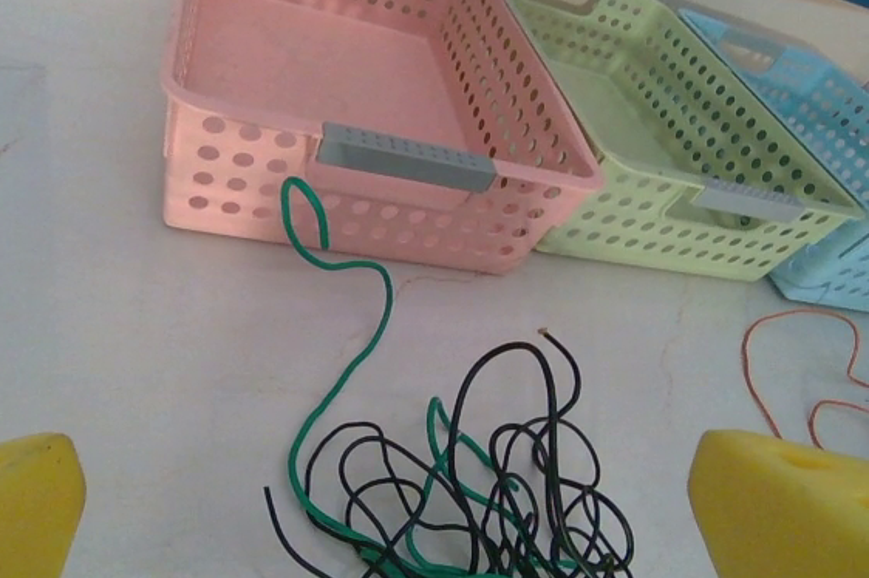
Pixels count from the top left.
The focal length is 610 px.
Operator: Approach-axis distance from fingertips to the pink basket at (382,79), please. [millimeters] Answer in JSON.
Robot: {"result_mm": 387}
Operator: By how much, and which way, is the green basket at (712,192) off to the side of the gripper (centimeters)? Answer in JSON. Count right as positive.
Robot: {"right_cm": 17.8}
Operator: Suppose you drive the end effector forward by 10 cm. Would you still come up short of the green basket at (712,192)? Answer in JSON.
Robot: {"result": true}
